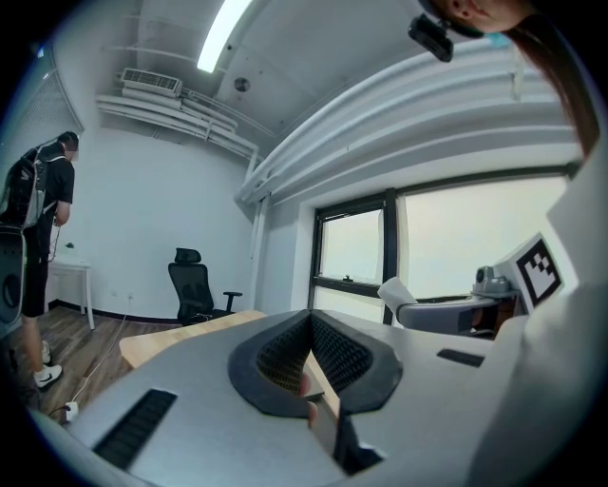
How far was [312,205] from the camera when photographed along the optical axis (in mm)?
1723

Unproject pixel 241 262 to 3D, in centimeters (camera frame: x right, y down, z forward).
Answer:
(-103.7, 34.0, 216.3)

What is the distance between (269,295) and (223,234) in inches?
44.59

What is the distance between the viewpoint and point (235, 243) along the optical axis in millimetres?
2109

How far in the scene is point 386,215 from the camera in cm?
113.2

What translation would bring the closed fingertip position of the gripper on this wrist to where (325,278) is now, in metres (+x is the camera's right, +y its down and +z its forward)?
(0.201, 0.354, 1.453)

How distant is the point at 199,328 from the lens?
523 millimetres

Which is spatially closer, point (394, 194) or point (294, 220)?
point (394, 194)

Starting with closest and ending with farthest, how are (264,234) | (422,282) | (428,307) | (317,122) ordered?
(428,307) → (317,122) → (422,282) → (264,234)

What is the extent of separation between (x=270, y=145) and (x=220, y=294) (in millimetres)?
2658

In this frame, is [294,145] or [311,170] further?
[311,170]

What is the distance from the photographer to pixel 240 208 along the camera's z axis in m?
2.186

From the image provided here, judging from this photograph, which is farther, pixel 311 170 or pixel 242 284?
pixel 242 284

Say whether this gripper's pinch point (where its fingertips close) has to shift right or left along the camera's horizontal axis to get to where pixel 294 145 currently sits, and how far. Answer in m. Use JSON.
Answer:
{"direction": "left", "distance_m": 0.098}

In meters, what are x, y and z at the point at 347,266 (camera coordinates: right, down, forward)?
(0.416, 0.257, 1.428)

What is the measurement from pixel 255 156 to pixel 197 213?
1.186 meters

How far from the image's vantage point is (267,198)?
6.429ft

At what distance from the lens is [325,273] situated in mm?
1618

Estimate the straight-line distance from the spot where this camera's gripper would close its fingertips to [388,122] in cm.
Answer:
110.7

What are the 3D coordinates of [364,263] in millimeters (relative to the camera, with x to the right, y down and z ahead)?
(546, 211, 1294)

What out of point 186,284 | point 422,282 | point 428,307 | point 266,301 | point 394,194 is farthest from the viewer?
point 266,301

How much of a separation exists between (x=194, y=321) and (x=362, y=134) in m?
2.161

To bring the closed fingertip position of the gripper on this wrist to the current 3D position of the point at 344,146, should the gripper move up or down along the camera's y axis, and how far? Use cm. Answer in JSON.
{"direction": "up", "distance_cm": 77.2}

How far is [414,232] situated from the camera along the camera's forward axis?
100.8cm

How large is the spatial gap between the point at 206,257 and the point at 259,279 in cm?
84.1

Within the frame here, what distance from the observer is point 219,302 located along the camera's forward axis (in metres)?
1.879

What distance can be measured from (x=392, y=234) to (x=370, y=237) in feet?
0.831
